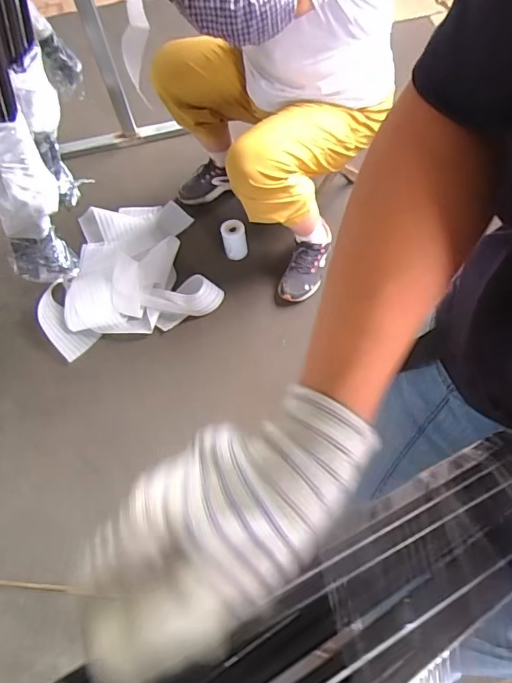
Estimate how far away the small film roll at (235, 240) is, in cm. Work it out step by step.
Opposite edges: (231, 219), (238, 261)
True size ≈ 12.4 cm
Size in pixels = sqrt((238 - 231)^2 + (261 - 219)^2) = 43 px
Focal length ≈ 470 px
Depth = focal length * true size / size in pixels = 470 * 12.4 / 43 = 135.5 cm
